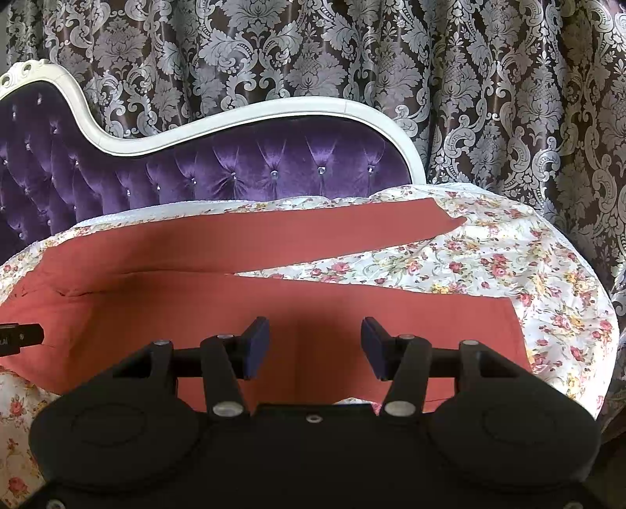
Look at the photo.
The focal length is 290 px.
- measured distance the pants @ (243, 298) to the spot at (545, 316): 37.7 centimeters.
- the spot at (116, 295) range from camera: 32.8 centimeters.
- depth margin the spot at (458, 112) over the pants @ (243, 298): 18.7 centimeters.
